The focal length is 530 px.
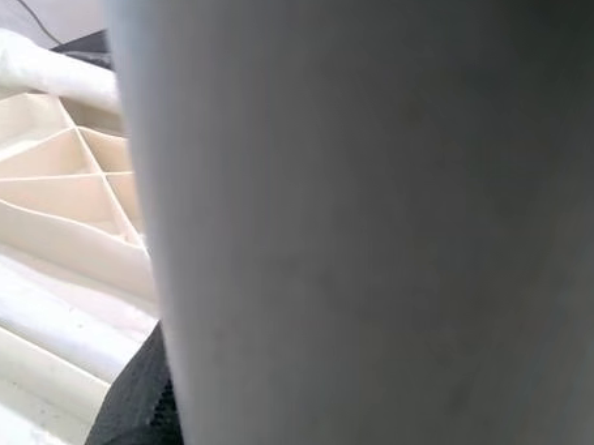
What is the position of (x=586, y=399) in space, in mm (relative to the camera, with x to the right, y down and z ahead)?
(31, 19, 56)

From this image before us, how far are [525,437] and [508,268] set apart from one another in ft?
0.067

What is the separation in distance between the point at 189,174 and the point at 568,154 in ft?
0.118

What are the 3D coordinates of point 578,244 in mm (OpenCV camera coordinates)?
(27, 2, 51)

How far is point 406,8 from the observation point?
45 mm

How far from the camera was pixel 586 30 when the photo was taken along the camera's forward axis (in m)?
0.046

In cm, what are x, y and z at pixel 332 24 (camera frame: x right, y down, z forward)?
(0.3, -1.7, 4.6)

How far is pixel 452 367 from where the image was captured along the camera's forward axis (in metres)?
0.051

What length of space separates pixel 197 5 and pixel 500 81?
2.8 centimetres

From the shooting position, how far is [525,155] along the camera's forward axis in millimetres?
49

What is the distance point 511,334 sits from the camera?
51 mm

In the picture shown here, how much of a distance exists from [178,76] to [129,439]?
41mm

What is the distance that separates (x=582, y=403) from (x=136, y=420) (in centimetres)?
5.0

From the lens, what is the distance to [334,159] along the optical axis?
46 millimetres

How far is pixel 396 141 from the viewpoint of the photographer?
0.046 metres

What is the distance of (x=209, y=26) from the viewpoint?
0.146ft

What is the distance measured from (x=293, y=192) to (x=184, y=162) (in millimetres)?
11

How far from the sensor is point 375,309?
2.00 inches
